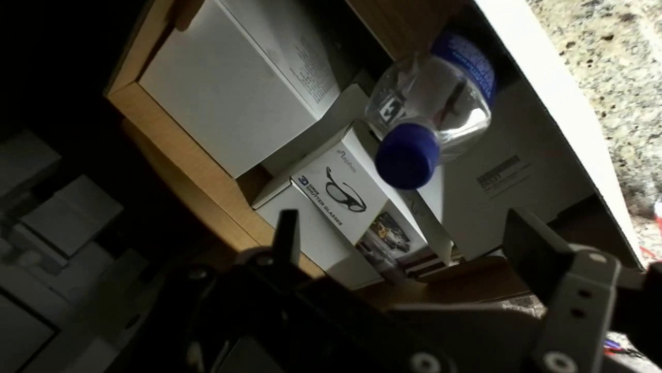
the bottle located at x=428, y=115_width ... 68 mm
